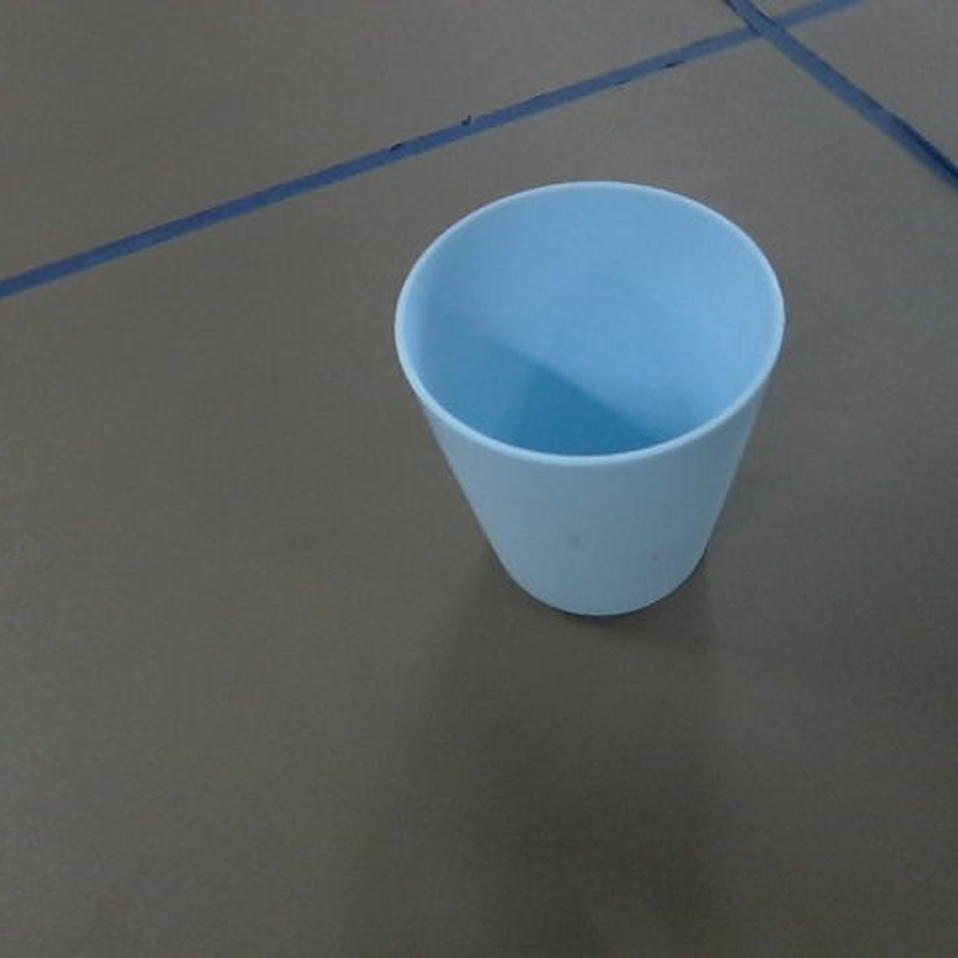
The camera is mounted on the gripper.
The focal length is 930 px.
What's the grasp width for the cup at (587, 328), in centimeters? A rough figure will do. Around 8 centimeters.
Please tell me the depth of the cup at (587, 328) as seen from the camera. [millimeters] Around 229 millimeters.
